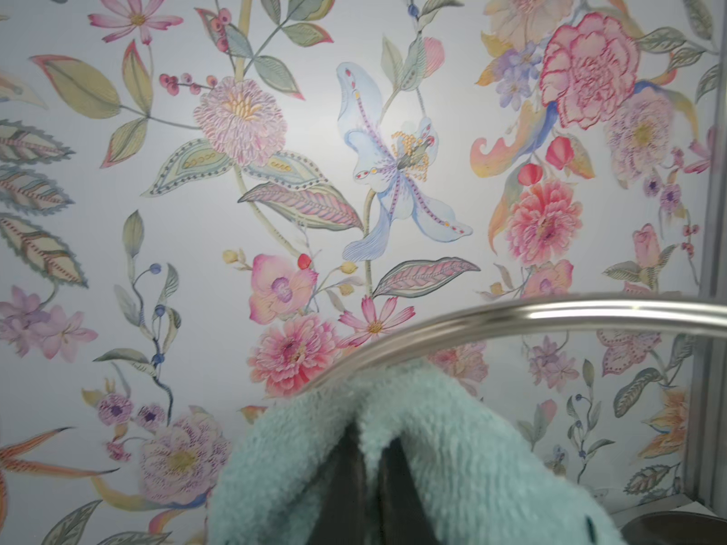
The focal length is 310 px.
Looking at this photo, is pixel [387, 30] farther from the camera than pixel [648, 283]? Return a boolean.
False

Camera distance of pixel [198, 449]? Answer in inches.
Depth: 16.1 in.

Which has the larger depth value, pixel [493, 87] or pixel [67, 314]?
Pixel [493, 87] is deeper.

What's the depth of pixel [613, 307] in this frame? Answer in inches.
I'd estimate 4.4 in.

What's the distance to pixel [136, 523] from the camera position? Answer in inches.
Maybe 16.0 in.

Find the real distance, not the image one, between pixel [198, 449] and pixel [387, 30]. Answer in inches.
It comes to 22.0 in.

